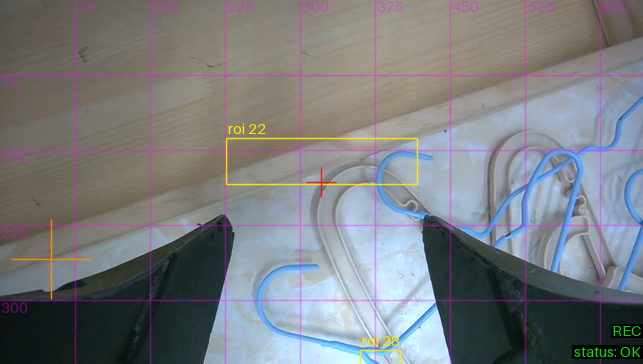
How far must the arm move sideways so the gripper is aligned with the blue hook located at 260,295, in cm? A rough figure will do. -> Close to 5 centimetres left.
